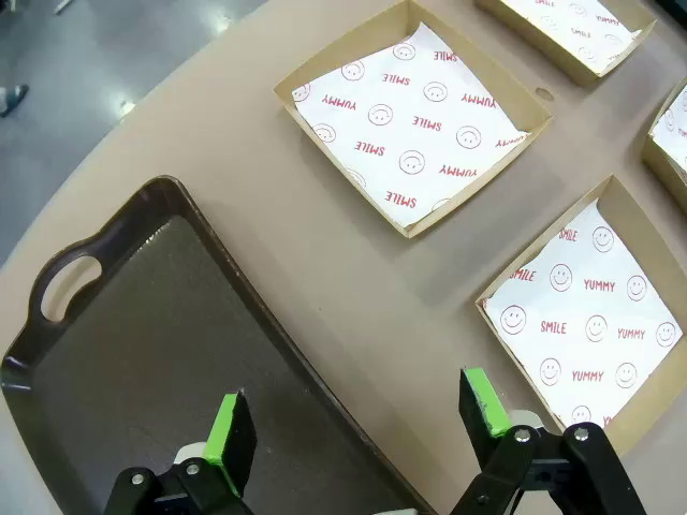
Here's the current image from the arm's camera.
- Estimate how far from the lens the spot at (x=281, y=157) is. (Unit: cm)
- The spot at (x=281, y=157) sits about 27.0 cm away.
- How far is the spot at (x=625, y=197) from me, looking through this camera in cm?
- The depth is 20.9 cm.
- How far does the spot at (x=260, y=387) lie from the point of view of this shot in cm?
- I'd estimate 24.3 cm.
